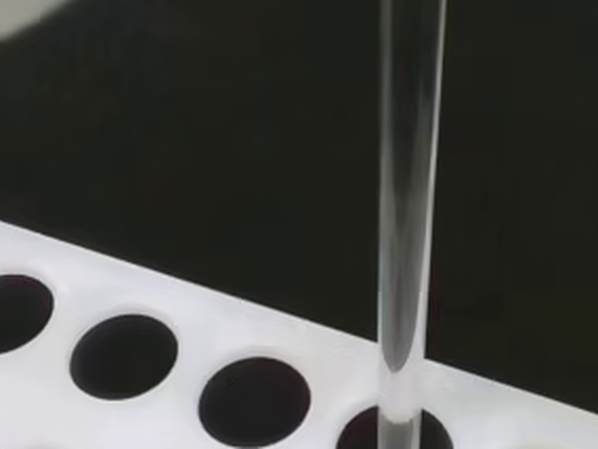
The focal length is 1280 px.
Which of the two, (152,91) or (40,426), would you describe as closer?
(40,426)

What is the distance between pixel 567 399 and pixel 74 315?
0.145m

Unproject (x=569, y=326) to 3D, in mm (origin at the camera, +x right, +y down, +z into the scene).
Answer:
(76, 29, 357)

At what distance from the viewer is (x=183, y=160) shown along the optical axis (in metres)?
0.408

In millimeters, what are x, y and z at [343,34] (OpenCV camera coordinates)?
(15, -65, 440)

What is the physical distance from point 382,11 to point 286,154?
67 mm

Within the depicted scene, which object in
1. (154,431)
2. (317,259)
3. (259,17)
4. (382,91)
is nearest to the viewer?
(154,431)

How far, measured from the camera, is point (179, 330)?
0.844 feet

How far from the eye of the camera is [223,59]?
1.433 feet

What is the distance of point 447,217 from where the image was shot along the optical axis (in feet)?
1.265

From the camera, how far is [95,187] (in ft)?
1.324

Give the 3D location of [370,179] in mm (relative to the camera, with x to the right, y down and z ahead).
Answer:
(22, -14, 396)

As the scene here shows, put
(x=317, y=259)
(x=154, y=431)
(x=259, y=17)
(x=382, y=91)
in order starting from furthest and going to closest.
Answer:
(x=259, y=17) > (x=382, y=91) > (x=317, y=259) > (x=154, y=431)

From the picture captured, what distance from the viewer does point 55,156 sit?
414 millimetres

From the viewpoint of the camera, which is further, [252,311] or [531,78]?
[531,78]

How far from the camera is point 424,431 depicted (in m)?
0.244

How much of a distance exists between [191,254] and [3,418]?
5.56 inches

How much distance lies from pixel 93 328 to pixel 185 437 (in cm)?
3.4

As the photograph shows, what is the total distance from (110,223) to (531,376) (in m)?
0.136

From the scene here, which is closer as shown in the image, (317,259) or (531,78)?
(317,259)

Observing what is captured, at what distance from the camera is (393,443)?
0.238m

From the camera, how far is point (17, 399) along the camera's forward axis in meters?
0.250
